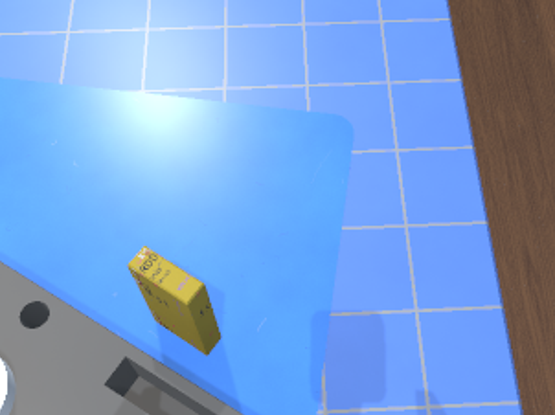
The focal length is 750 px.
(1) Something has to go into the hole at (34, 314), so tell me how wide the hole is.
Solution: Approx. 14 mm
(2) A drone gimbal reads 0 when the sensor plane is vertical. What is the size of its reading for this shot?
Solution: Approx. 60 degrees
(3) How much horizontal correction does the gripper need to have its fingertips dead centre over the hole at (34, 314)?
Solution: Approx. 156 mm
